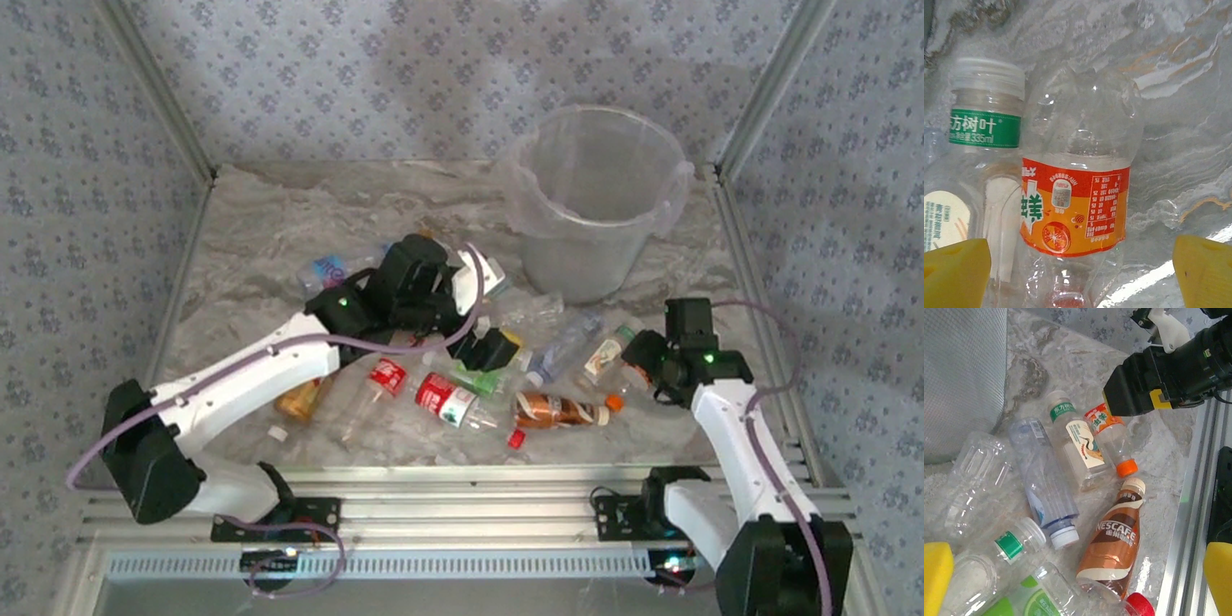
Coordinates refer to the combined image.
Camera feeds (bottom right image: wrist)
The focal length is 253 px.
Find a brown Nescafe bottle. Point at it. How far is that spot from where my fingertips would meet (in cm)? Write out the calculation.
Where the fingertips would meet: at (1077, 557), depth ≈ 9.3 cm
Brown Nescafe bottle: at (1119, 542), depth ≈ 28.2 cm
Ahead = object depth - fingertip depth = 28.2 - 9.3 = 18.9 cm
Right of the fingertips ≈ 4.9 cm
Down from the fingertips ≈ 5.5 cm
Total distance = sqrt(ahead^2 + right^2 + down^2) = sqrt(18.9^2 + 4.9^2 + 5.5^2) = 20.3 cm
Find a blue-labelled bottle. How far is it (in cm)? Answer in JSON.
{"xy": [1045, 482], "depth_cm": 32.3}
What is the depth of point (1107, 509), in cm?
36.3
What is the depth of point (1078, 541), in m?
0.33
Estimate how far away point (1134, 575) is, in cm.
32.5
